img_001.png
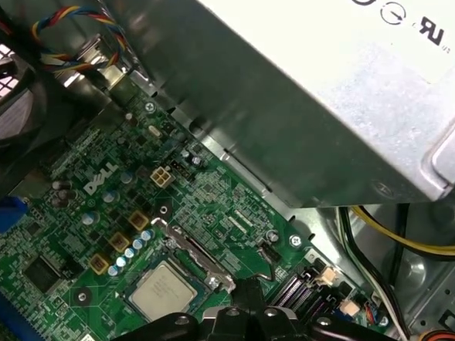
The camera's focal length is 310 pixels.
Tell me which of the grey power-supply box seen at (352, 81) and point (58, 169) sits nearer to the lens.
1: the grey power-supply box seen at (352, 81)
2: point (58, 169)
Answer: 1: the grey power-supply box seen at (352, 81)
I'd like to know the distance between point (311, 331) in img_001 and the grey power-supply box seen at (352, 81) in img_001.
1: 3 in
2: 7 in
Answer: 1: 3 in
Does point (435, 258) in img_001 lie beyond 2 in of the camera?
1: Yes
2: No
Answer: 1: Yes
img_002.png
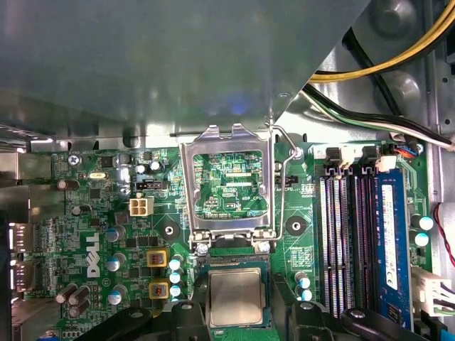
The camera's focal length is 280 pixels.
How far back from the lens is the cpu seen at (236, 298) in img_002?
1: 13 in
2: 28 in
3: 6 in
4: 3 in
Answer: 3: 6 in
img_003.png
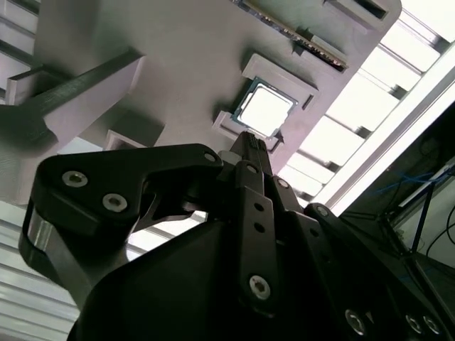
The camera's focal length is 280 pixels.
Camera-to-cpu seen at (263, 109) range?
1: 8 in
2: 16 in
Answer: 1: 8 in
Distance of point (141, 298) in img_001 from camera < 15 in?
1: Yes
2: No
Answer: 1: Yes
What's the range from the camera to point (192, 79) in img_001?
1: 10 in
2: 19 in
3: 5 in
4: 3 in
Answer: 3: 5 in
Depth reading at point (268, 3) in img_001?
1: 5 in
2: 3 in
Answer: 2: 3 in
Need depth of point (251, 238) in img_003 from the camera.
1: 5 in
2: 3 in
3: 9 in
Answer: 2: 3 in
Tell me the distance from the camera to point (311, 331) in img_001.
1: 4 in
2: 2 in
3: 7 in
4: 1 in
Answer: 1: 4 in
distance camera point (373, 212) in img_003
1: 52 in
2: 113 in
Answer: 1: 52 in
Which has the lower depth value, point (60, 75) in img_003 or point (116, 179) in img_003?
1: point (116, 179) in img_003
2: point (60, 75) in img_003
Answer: 1: point (116, 179) in img_003
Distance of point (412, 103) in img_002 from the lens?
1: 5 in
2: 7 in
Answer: 2: 7 in
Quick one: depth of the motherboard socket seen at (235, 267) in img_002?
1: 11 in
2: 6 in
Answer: 2: 6 in
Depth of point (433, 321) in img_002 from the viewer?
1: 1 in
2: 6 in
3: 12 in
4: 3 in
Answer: 2: 6 in
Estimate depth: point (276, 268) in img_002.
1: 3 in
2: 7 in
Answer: 2: 7 in
